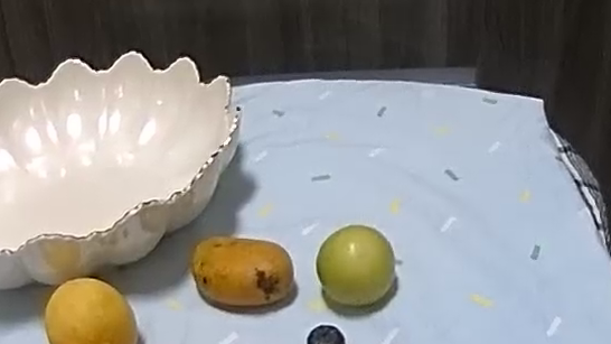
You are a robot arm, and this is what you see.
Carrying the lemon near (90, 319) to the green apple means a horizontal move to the right in the frame.
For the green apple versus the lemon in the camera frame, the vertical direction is up.
